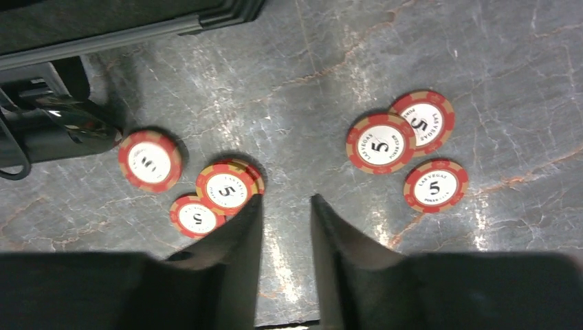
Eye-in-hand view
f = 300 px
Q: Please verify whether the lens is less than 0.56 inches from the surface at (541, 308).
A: No
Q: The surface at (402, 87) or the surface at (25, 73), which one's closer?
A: The surface at (25, 73)
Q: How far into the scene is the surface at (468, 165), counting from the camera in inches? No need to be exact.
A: Around 7 inches
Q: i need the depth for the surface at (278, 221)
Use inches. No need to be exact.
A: Around 8 inches
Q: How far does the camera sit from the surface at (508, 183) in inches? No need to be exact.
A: Around 7 inches
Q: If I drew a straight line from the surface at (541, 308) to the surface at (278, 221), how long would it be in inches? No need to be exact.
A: Around 7 inches
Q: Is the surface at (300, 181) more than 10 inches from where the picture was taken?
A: No
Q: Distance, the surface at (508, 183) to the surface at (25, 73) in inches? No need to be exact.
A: Around 10 inches
